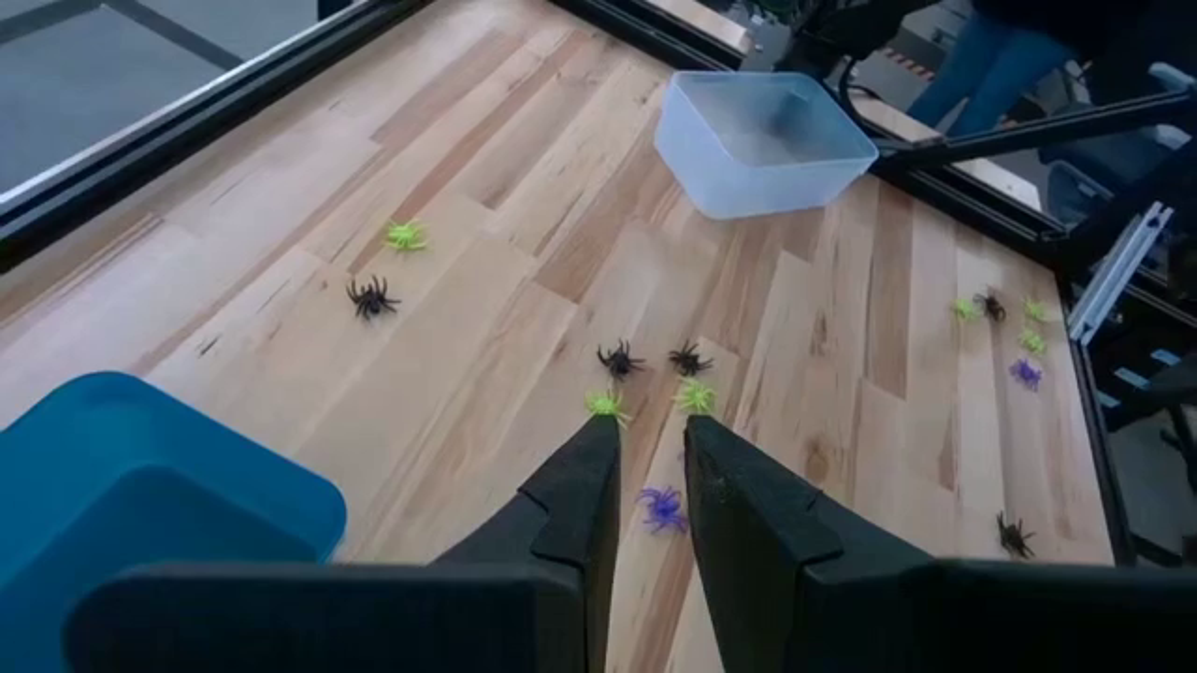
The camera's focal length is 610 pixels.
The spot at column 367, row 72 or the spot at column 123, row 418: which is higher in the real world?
spot at column 123, row 418
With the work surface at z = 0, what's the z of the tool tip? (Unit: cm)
23.6
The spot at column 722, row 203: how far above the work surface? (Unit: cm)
2.0
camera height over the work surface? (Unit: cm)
32.8
